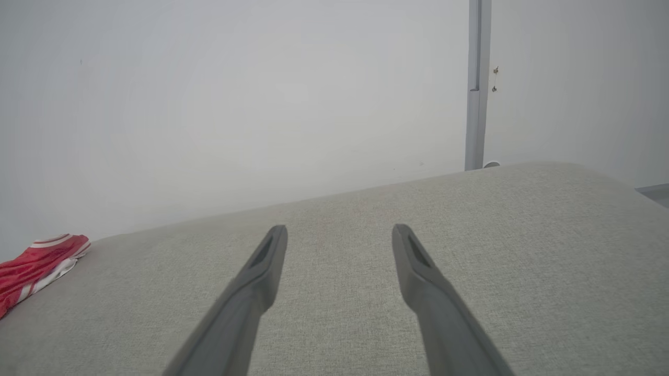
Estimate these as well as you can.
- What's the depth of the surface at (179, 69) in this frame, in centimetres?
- about 52.0 centimetres
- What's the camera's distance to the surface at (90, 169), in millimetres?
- about 636 millimetres
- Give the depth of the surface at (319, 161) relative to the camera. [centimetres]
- about 62.3 centimetres
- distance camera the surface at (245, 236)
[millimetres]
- about 400 millimetres
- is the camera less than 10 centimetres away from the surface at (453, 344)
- yes
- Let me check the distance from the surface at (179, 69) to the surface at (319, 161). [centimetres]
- about 34.9 centimetres
